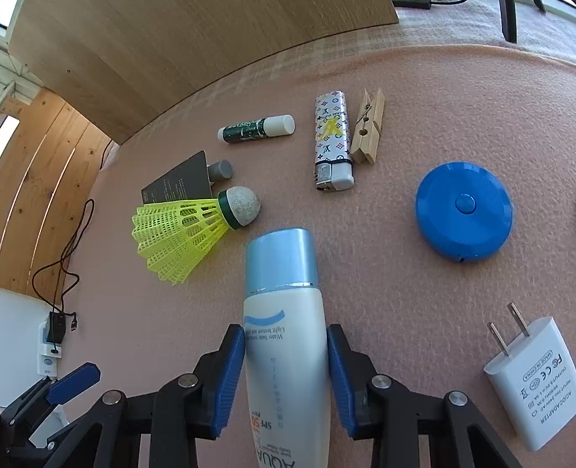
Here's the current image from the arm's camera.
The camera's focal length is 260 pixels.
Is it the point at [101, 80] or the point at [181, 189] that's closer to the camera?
The point at [181, 189]
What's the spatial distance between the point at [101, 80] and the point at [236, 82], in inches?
10.1 inches
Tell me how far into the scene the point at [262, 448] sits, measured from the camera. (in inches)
3.5 inches
